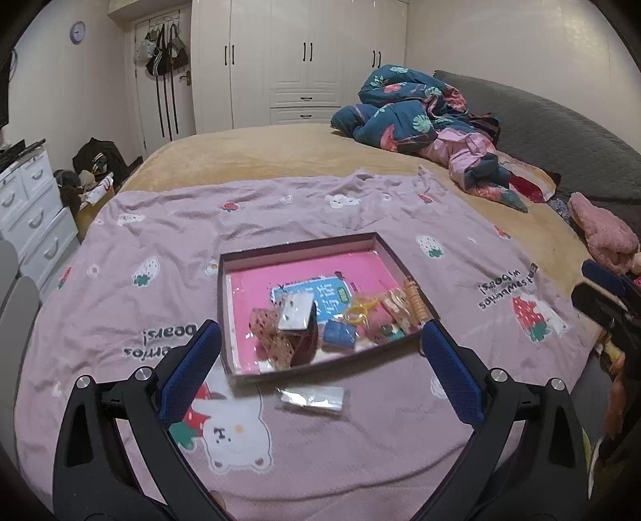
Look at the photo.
> For the spot at pixel (126, 351) and the spot at pixel (208, 110), which is farther from the camera? Answer in JSON.
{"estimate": "spot at pixel (208, 110)"}
> For the spot at pixel (220, 276) and the spot at pixel (436, 58), which is farther from the camera? Answer in JSON.
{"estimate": "spot at pixel (436, 58)"}
> For the spot at pixel (139, 324) and the spot at pixel (335, 245), which is farther from the camera? Answer in JSON.
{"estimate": "spot at pixel (335, 245)"}
> What's the 3D distance the spot at pixel (431, 180) to the spot at pixel (220, 276) in metres? Roughly is fine. Answer in JSON.
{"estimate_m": 0.72}
> Please tell me the depth of the spot at pixel (431, 180) as seen from the camera. I need it in metres. Roughly is fine. Answer in JSON.
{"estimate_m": 0.76}
